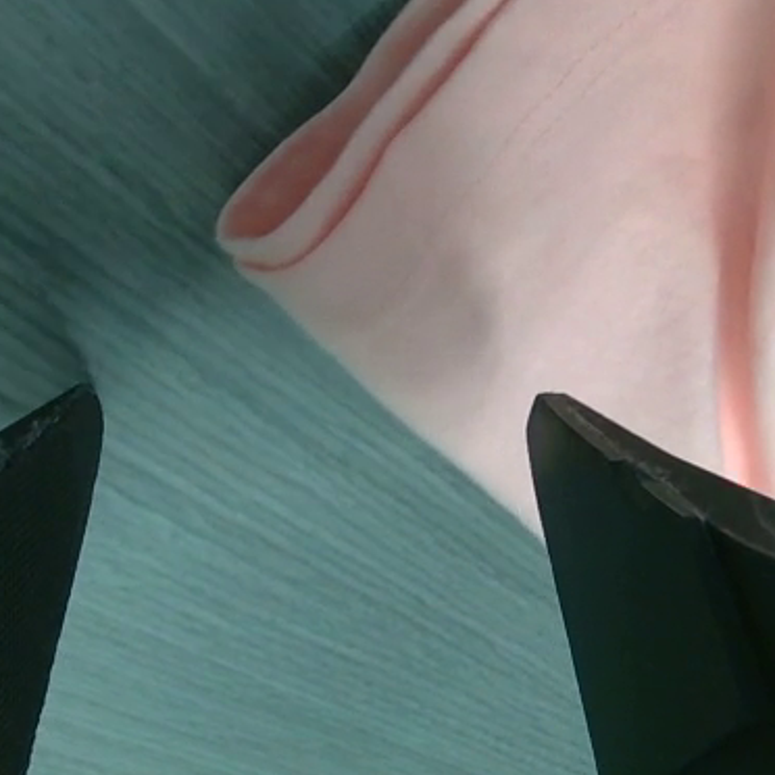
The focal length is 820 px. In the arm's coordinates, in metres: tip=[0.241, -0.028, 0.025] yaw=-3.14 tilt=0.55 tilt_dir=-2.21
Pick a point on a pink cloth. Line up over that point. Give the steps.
Pink cloth: at (663, 163)
Where the gripper would land: (294, 368)
Error right in the image ≈ 0.081 m
Error up in the image ≈ 0.036 m
Image right, in the arm's axes = (cos(yaw), sin(yaw)) = (cos(-3.14), sin(-3.14)) = (-1.000, -0.002)
Image up, in the arm's axes = (-sin(yaw), cos(yaw)) = (0.002, -1.000)
Move = error right * image right + error up * image up = 0.081 * (-1.000, -0.002) + 0.036 * (0.002, -1.000) = (-0.081, -0.036) m
New position = tip + move = (0.241, -0.028) + (-0.081, -0.036) = (0.160, -0.064) m
Length of the move = sqrt((-0.081)^2 + (-0.036)^2) = 0.089 m
Lined up already (within 0.02 m)? 0.089 >= 0.02, so no
